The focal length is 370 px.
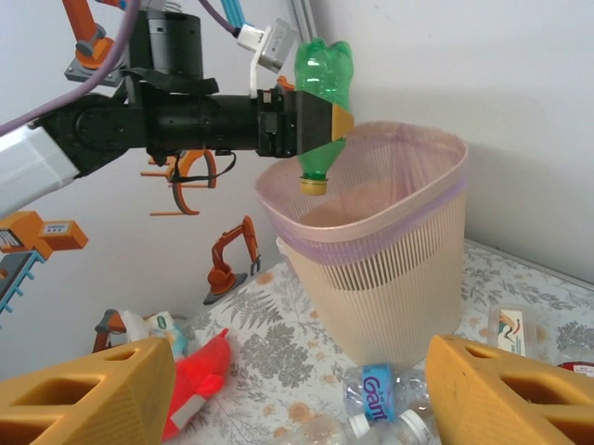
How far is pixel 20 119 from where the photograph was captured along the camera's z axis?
29.8 centimetres

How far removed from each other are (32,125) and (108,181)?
1.308 feet

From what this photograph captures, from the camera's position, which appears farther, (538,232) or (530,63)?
(538,232)

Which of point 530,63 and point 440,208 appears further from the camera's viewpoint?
point 530,63

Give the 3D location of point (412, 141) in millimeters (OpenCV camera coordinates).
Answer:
(172, -121, 548)

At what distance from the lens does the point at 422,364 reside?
1.780 feet

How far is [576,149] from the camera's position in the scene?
1.750 ft

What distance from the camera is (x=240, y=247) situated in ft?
2.887

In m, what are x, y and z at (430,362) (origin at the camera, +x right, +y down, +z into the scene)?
(0.034, 0.036, 0.093)

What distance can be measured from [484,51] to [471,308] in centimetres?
41.4

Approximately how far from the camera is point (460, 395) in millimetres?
76

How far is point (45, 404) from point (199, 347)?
0.689 meters

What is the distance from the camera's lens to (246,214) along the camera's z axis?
86.2 cm

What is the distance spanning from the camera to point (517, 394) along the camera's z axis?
0.064 m

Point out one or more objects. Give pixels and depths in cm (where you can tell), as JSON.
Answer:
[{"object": "thin pink film bag", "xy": [436, 190]}, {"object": "green translucent plastic bottle", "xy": [323, 76], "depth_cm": 36.6}]

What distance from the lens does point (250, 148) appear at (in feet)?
1.252

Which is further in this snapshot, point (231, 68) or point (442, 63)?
point (231, 68)

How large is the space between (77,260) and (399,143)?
61.3 cm
